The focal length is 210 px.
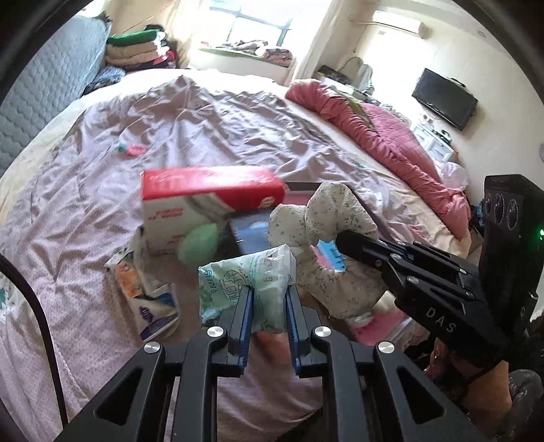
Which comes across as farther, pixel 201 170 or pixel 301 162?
pixel 301 162

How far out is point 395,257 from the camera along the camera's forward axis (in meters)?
0.12

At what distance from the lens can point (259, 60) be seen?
6.950 ft

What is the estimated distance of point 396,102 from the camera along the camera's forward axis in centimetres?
193.0

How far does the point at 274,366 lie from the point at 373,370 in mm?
153

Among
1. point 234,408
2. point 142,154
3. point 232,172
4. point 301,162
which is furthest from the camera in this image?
point 301,162

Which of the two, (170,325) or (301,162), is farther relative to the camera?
(301,162)

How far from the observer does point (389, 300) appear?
0.23 meters

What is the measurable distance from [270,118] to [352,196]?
0.66 m

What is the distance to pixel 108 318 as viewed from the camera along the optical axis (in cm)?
15.4

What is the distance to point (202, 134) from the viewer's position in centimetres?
44.2

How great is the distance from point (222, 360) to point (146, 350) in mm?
31

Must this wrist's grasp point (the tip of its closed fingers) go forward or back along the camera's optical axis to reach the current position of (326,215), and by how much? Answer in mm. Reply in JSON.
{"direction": "forward", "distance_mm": 21}

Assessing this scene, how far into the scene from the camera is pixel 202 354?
64mm

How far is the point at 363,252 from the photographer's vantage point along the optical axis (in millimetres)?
138

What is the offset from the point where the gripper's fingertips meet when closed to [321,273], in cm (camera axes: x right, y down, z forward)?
(4.3, -0.5, 3.7)

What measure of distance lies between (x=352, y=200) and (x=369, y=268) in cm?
5.3

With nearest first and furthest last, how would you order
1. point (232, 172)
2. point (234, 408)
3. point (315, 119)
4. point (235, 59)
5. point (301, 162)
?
point (234, 408), point (232, 172), point (301, 162), point (315, 119), point (235, 59)

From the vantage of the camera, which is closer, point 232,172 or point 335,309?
point 335,309

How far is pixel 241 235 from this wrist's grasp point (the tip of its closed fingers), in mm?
103

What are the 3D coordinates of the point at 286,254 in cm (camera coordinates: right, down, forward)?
(1.0, 1.0, 12.1)

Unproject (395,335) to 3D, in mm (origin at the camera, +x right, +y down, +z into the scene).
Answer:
(175, 136, 230)

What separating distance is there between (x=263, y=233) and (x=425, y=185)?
2.824 ft

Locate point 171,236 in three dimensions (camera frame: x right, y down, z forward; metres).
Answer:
(-0.111, -0.002, 0.216)

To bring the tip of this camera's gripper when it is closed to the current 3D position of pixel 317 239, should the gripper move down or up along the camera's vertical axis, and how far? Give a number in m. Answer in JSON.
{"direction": "up", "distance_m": 0.033}

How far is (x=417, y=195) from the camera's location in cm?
72.8

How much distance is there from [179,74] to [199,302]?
4.801 feet
